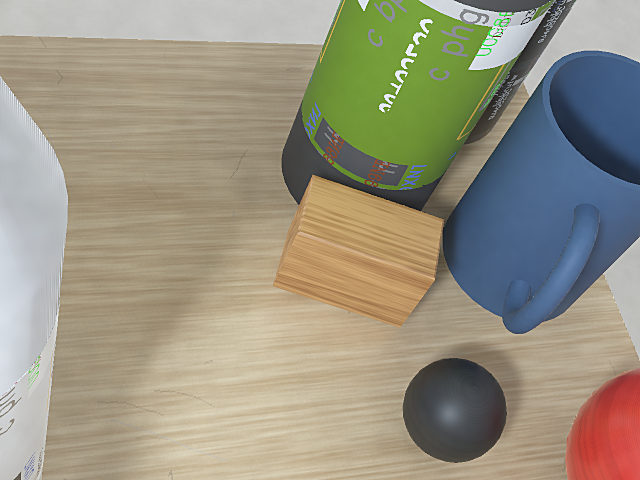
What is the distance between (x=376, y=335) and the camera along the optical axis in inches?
17.03

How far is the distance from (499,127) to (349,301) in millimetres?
158

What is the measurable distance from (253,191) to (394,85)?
0.355 ft

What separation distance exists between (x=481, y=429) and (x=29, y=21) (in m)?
1.184

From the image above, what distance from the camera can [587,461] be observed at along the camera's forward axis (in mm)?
376

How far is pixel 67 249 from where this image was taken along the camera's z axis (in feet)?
1.357

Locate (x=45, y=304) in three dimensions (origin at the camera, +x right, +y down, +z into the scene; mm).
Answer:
(-60, 14, 208)

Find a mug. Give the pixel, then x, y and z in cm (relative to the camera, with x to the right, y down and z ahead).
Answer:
(553, 194), at (9.5, -1.8, 38.9)

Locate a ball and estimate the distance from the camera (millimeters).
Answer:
(454, 410), 377 millimeters

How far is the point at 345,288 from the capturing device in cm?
42.0

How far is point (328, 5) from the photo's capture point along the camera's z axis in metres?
1.576

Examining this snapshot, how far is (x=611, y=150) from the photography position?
0.447 metres

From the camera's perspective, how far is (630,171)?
442mm

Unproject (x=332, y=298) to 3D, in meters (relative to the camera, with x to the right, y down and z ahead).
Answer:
(0.006, 0.026, 0.429)

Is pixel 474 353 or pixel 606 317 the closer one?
pixel 474 353

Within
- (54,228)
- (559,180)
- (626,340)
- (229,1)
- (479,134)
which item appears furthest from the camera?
(229,1)

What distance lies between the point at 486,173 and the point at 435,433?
0.122 m

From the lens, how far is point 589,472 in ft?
1.227

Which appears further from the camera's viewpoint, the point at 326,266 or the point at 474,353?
the point at 474,353
